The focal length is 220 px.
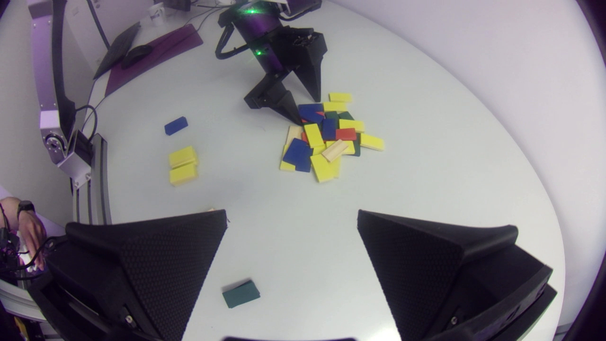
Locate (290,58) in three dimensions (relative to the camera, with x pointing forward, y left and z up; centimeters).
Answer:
(26.3, 0.5, 13.4)

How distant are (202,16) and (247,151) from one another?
0.72m

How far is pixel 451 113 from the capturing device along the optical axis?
0.39 meters

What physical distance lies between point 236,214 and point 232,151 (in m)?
0.10

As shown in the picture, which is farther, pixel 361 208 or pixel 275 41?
pixel 361 208

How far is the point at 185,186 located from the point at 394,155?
331mm

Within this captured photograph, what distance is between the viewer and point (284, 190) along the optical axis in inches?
11.69

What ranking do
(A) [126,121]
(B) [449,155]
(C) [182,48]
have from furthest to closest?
(C) [182,48]
(A) [126,121]
(B) [449,155]

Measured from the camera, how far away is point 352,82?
1.381ft

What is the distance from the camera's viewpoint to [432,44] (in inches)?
19.52

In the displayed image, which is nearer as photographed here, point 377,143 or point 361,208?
point 361,208

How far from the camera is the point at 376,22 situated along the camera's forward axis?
2.071 ft

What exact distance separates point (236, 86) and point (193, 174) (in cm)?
21.2

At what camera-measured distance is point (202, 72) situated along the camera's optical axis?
44.8 cm

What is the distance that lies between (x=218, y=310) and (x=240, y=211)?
0.456 ft

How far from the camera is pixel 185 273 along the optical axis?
67 mm

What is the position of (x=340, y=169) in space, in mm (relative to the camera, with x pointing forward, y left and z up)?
(313, -66, -14)

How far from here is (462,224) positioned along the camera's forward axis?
0.26 metres

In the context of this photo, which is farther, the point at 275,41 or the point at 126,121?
the point at 126,121

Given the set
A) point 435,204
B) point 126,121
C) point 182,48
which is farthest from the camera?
point 182,48

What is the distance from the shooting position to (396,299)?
0.224 ft

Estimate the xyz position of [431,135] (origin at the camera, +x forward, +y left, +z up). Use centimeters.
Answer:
(34.9, -25.7, 4.6)

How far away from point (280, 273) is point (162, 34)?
34.84 inches
